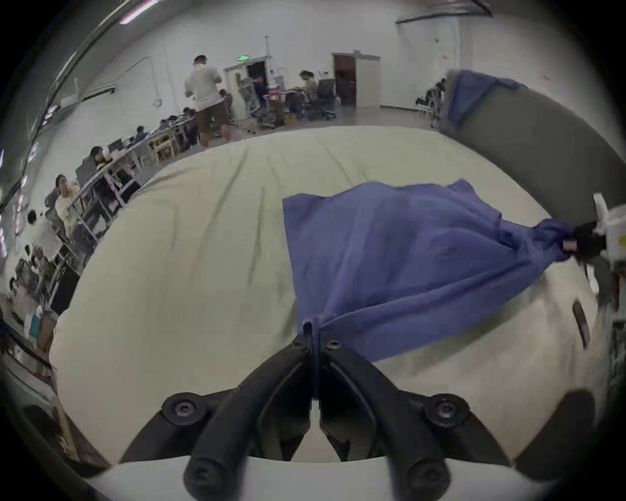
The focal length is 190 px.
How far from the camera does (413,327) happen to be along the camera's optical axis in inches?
5.98

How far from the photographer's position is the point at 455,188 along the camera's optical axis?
40.6cm

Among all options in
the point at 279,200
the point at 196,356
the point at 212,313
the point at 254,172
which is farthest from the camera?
the point at 254,172

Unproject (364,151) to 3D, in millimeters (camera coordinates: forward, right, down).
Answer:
(616, 191, -374)

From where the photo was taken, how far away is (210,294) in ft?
0.90

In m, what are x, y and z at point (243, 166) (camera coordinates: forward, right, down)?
(0.606, -0.256, -0.309)

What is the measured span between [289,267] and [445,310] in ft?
0.75

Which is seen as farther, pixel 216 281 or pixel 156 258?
pixel 156 258

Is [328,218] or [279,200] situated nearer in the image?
[328,218]

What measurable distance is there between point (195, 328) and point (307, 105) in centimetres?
478.7

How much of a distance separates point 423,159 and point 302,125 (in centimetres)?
344.2

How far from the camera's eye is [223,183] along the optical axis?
536mm

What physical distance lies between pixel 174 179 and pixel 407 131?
1.30m

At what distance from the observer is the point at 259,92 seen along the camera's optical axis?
8.398 ft

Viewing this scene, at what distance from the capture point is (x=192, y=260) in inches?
12.94

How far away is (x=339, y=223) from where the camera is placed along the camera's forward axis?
0.32 meters

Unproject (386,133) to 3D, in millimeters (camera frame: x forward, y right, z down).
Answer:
(829, 396, -640)

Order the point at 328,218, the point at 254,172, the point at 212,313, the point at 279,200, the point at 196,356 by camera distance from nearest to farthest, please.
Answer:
the point at 196,356 → the point at 212,313 → the point at 328,218 → the point at 279,200 → the point at 254,172

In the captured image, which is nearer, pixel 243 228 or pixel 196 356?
pixel 196 356

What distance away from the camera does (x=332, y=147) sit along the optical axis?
657 mm

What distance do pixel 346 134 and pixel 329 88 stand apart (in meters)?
3.81

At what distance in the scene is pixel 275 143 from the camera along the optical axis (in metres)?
0.78

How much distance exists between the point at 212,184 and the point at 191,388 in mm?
582
